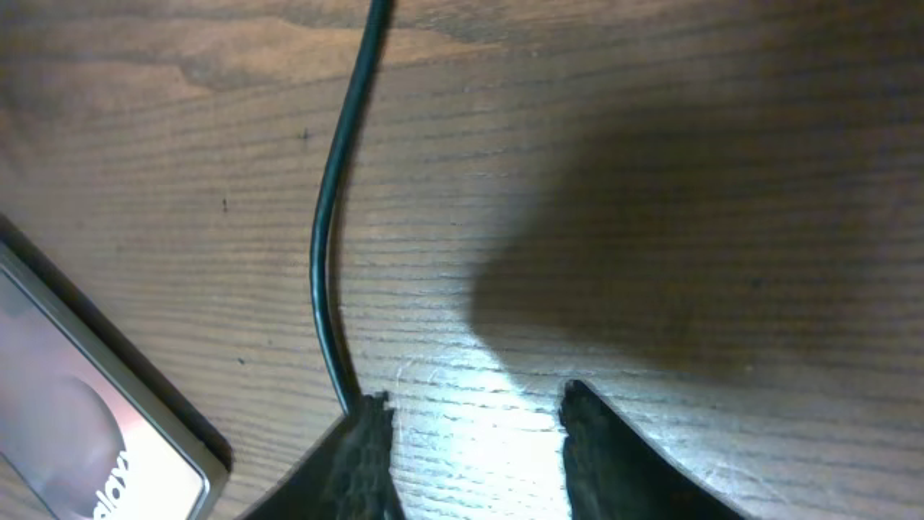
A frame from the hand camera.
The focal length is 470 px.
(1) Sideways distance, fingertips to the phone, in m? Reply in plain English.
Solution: Centering the tool tip on the phone calls for a sideways translation of 0.135 m left.
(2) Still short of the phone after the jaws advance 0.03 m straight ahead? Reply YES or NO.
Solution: YES
